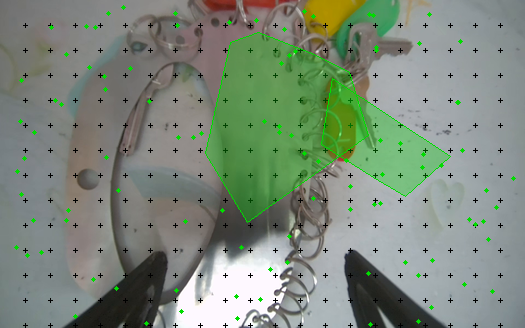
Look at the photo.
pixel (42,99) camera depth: 8.2 cm.
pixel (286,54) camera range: 10.5 cm.
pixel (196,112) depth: 9.7 cm.
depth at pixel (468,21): 13.2 cm.
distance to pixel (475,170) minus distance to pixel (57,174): 5.7 cm.
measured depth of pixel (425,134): 12.9 cm.
